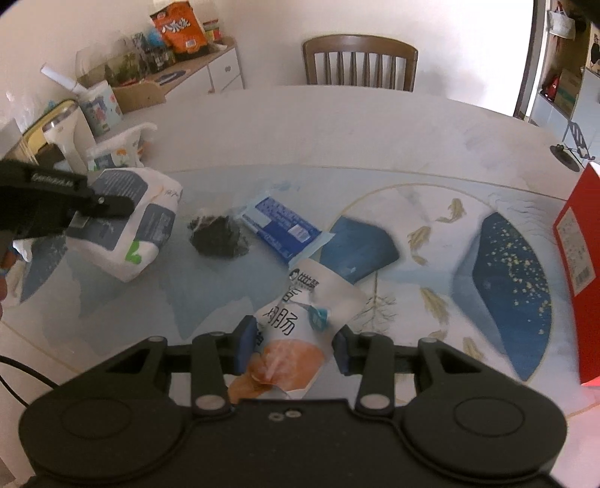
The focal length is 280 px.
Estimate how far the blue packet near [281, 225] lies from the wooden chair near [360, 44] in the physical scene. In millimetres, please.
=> 1007 mm
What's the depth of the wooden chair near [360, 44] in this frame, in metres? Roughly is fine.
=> 0.82 m
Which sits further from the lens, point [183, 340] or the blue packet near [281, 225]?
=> The blue packet near [281, 225]
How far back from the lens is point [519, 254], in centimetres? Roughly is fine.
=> 23 cm
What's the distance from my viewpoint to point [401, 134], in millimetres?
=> 367 mm
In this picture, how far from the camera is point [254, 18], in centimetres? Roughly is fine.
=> 82 cm
